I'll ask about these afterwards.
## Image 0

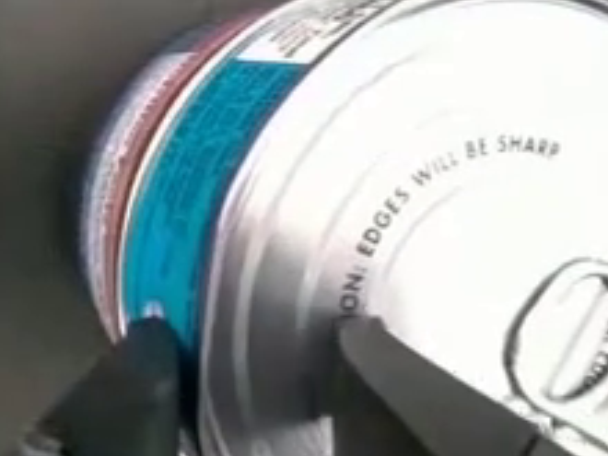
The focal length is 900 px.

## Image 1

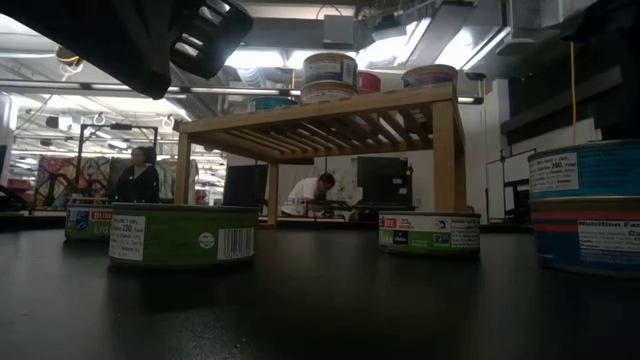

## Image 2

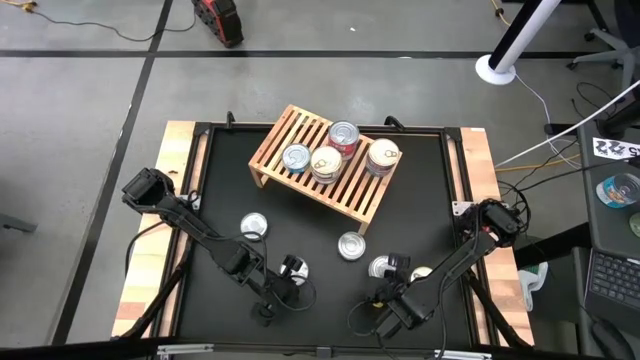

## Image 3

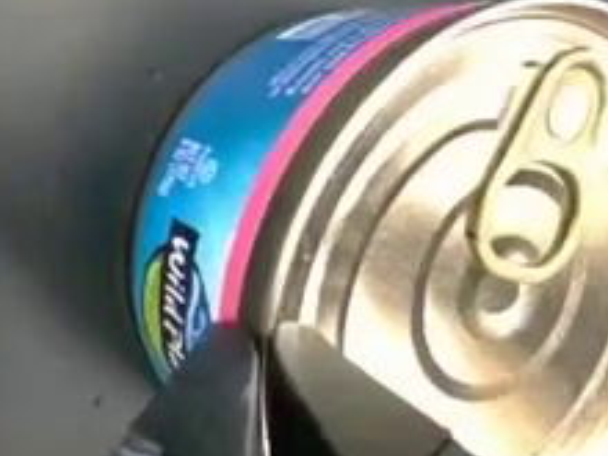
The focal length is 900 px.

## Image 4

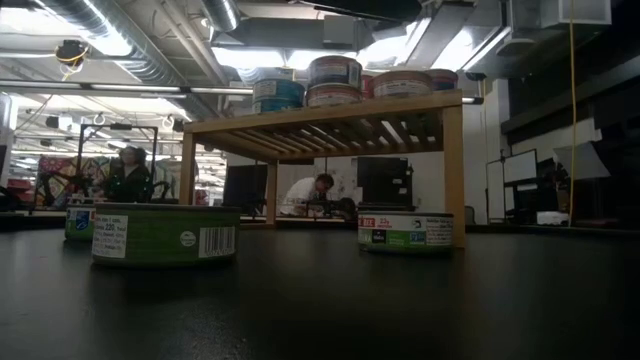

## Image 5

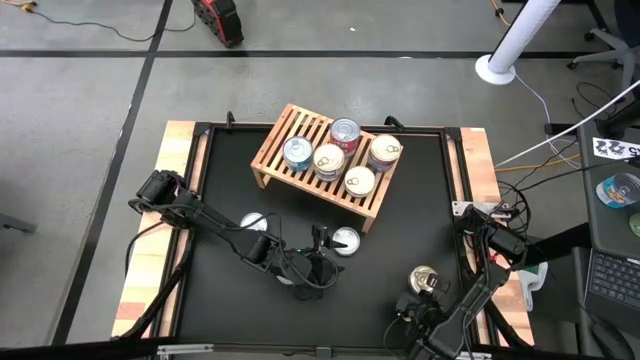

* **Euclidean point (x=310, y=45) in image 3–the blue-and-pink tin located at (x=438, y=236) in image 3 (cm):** 3.1
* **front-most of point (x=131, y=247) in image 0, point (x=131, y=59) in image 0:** point (x=131, y=247) in image 0
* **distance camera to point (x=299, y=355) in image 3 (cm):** 9.3
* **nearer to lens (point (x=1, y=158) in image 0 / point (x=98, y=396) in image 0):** point (x=98, y=396) in image 0
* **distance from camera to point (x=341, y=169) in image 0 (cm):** 9.9
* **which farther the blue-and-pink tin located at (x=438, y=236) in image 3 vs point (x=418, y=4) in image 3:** point (x=418, y=4) in image 3
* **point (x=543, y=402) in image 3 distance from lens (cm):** 13.4
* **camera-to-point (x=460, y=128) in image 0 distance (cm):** 10.5
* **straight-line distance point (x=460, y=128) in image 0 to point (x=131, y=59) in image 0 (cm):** 7.3
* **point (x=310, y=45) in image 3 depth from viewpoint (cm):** 12.2
